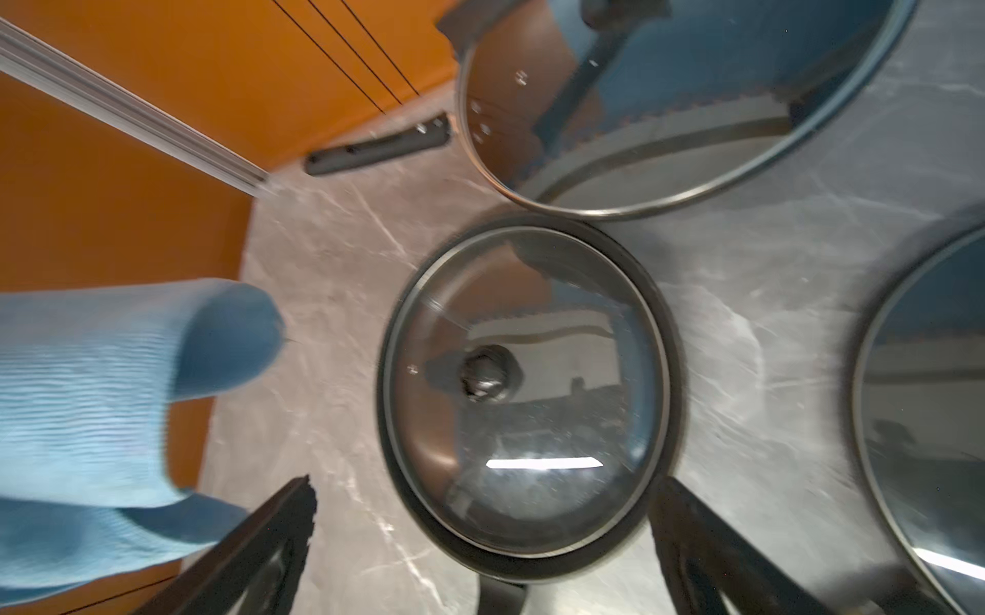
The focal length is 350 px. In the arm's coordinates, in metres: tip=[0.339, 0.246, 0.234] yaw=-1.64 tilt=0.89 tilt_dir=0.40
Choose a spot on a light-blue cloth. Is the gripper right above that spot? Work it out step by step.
Light-blue cloth: at (104, 353)
Where the gripper would land: (613, 447)
Gap right in the picture ≈ -0.145 m
Gap up in the picture ≈ 0.041 m
Picture right, in the arm's axes = (cos(yaw), sin(yaw)) = (cos(-1.64), sin(-1.64)) = (-0.069, -0.998)
Picture up, in the arm's axes = (-sin(yaw), cos(yaw)) = (0.998, -0.069)
Move = gap right · picture right + gap up · picture up = -0.145 · (-0.069, -0.998) + 0.041 · (0.998, -0.069) = (0.051, 0.142) m
Target = tip + move = (0.339, 0.246) + (0.051, 0.142) = (0.390, 0.388) m
Distance to move = √(0.051² + 0.142²) = 0.151 m
Lined up (within 0.02 m)? 0.151 ≥ 0.02, so no
